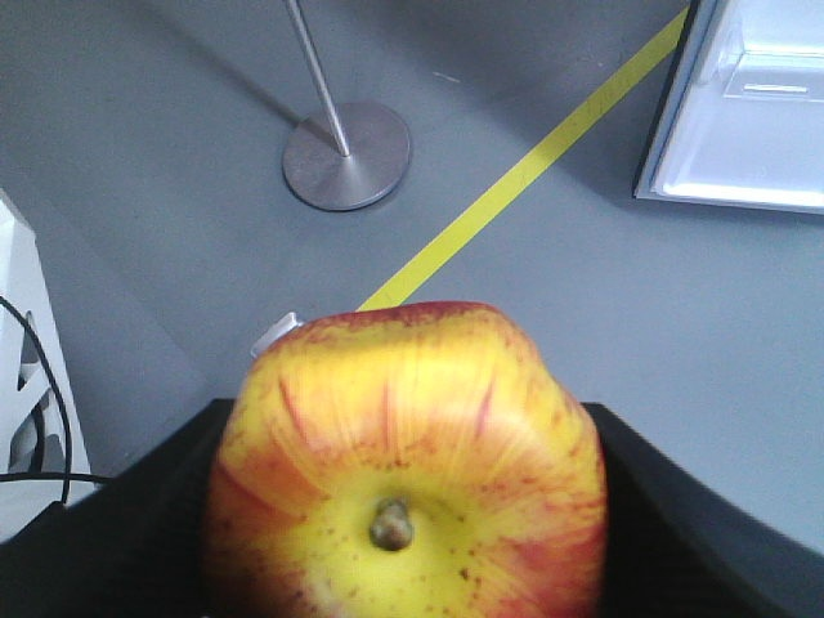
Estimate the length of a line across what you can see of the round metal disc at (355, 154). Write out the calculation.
True size ≈ 28.2 cm
Edges: (287, 180), (409, 134)
Apparent size = √((409 − 287)² + (180 − 134)²) = 130 px
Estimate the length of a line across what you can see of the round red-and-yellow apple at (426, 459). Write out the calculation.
True size ≈ 5.9 cm
Edges: (215, 459), (601, 459)
Apparent size = 601 − 215 = 386 px
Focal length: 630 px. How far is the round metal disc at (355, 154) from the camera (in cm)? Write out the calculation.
Depth = focal length × true size ÷ apparent size = 630 × 28.2 ÷ 130 = 136.7 cm
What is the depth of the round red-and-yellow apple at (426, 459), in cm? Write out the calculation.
Depth = focal length × true size ÷ apparent size = 630 × 5.9 ÷ 386 = 9.6 cm
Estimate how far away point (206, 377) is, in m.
1.215
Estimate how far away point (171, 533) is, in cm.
8.4
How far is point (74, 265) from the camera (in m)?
1.373
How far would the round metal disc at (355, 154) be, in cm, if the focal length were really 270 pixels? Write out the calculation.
Depth = focal length × true size ÷ apparent size = 270 × 28.2 ÷ 130 = 58.6 cm
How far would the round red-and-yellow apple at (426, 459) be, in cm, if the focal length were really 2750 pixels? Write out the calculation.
Depth = focal length × true size ÷ apparent size = 2750 × 5.9 ÷ 386 = 42.0 cm
